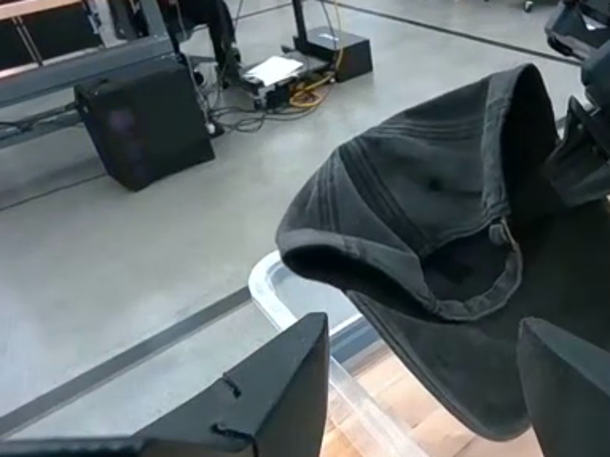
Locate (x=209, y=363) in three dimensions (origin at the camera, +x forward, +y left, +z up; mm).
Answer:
(1658, 292, -425)

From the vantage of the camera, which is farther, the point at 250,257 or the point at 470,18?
the point at 470,18

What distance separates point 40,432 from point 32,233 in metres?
1.191

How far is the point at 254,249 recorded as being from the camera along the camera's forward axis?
2132mm

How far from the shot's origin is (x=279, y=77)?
10.712 feet

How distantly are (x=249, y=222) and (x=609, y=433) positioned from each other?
2257 mm

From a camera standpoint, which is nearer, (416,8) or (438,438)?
(438,438)

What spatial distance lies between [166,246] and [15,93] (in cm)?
108.7

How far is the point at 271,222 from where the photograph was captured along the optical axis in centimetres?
227.9

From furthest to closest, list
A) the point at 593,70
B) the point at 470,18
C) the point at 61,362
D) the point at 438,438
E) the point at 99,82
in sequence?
the point at 470,18, the point at 99,82, the point at 61,362, the point at 438,438, the point at 593,70

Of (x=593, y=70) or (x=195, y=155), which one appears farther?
(x=195, y=155)

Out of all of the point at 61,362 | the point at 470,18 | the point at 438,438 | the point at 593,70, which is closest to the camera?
the point at 593,70

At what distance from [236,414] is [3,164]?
11.494 ft

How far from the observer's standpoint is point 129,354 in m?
1.763

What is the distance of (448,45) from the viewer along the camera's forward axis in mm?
3819

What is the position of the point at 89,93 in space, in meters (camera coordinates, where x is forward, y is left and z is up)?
(2.390, 0.907, 0.578)

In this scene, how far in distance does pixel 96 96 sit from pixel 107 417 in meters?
1.417

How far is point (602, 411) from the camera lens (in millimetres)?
67

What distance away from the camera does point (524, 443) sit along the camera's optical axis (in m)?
0.370

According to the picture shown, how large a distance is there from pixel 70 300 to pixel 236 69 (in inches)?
77.53

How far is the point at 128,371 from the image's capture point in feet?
5.585

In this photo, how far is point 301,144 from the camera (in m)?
2.840

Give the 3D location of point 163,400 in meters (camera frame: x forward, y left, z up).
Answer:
(1.570, 0.410, -0.507)
